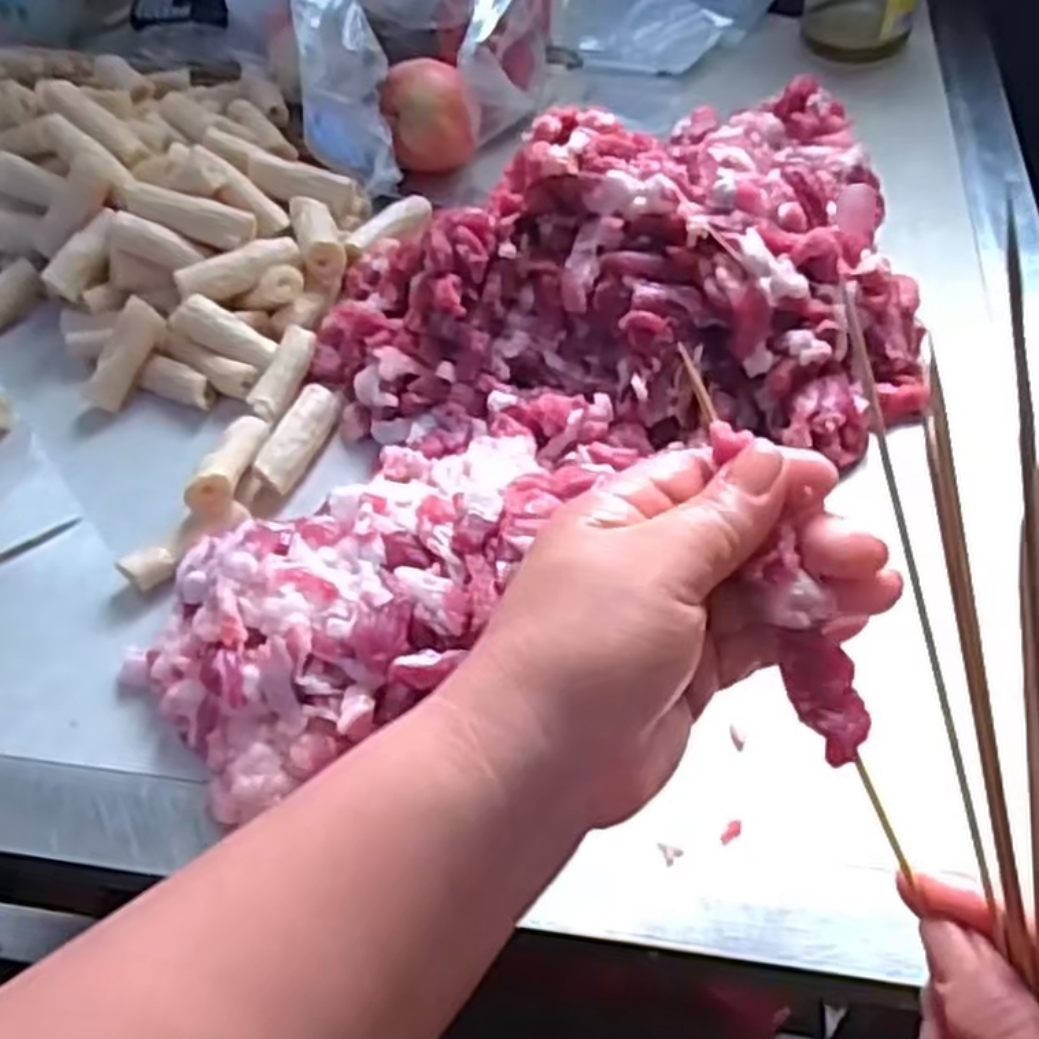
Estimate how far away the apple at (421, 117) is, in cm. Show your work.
Edges: (426, 57), (426, 175)
Physical span ≈ 7.4 cm
Span in pixels = 175 − 57 = 118 px
Focal length ≈ 1000 px
Depth = focal length × physical span / span in pixels = 1000 × 7.4 / 118 = 62.7 cm
